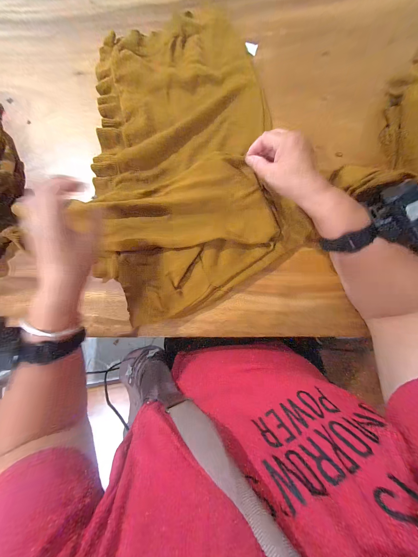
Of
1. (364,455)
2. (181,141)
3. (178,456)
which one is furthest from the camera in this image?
(181,141)

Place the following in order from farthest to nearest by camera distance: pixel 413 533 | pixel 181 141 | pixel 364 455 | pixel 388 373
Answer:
pixel 181 141
pixel 388 373
pixel 364 455
pixel 413 533

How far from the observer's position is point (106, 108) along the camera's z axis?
360mm

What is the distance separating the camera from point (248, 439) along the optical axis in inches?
7.89

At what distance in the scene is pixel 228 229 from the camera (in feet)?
1.065

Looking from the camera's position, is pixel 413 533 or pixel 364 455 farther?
pixel 364 455

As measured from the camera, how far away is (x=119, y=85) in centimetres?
35.8

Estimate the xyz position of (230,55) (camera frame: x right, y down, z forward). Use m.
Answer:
(0.040, -0.424, 0.369)

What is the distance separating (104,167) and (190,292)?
0.273 meters

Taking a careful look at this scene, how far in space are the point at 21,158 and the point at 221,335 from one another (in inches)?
19.88

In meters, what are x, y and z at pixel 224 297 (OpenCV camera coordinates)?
(0.026, 0.032, 0.323)

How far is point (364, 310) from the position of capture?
0.274 m

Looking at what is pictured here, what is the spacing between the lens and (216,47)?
373mm

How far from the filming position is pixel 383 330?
25.4 cm

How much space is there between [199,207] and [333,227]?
0.198 m

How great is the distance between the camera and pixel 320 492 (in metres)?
0.150

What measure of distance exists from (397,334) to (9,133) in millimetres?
722

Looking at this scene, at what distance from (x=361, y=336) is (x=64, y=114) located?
0.698 metres

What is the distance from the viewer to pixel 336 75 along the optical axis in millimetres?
395

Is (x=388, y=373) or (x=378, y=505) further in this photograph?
(x=388, y=373)

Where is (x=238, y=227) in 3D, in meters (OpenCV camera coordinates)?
(0.049, -0.086, 0.324)

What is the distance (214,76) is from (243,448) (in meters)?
0.578

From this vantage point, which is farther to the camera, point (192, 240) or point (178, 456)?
point (192, 240)
